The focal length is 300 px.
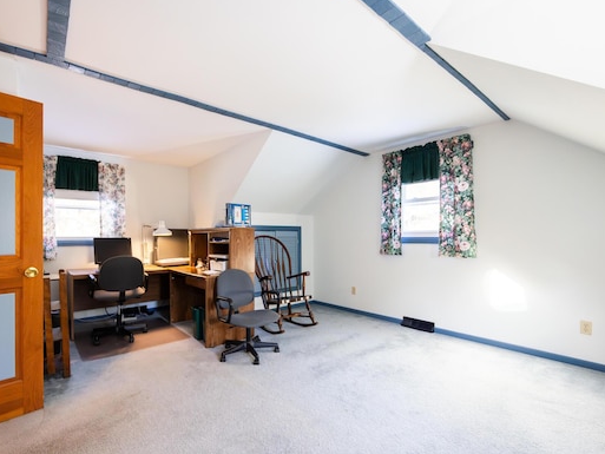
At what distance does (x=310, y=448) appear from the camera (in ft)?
5.42

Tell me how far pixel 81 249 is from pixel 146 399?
111 inches

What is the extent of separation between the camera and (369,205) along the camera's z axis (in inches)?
175

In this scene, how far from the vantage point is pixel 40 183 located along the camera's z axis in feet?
6.54

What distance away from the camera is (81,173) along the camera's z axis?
3.97m

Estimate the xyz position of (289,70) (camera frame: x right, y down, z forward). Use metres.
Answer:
(-0.10, -1.13, 2.23)

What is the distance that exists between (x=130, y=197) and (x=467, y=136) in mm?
4534

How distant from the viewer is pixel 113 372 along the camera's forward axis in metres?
2.55

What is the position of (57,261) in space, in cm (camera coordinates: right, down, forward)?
(-321, 45, 382)

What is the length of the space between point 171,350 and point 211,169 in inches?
102

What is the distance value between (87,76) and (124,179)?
242cm

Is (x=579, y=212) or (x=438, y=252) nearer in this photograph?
(x=579, y=212)

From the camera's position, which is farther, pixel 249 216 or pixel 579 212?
pixel 249 216

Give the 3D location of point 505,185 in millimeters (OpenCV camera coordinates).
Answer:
(2113, -426, 3272)

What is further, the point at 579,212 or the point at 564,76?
the point at 579,212

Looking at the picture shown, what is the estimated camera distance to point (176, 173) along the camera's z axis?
16.1 ft

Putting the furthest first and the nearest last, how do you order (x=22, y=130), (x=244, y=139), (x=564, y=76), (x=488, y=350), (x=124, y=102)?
(x=244, y=139)
(x=488, y=350)
(x=124, y=102)
(x=22, y=130)
(x=564, y=76)

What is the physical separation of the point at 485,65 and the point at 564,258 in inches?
81.6

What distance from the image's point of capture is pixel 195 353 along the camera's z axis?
298cm

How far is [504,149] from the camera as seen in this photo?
3.28 meters

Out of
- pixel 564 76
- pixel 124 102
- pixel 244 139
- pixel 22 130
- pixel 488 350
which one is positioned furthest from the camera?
pixel 244 139

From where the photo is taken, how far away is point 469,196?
343 cm

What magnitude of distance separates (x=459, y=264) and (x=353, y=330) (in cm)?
147
